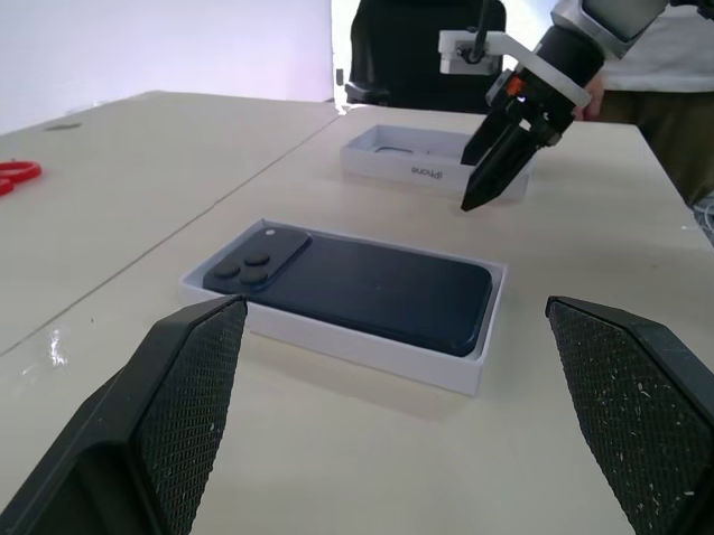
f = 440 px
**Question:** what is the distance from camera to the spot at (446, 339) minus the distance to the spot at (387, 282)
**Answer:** That's about -4.1 cm.

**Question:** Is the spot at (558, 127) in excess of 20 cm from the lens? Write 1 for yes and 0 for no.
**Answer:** 1

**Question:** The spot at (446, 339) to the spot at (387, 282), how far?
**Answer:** It comes to 5.4 cm.

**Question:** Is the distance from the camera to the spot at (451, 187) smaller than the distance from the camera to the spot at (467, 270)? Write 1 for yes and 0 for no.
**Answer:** 0

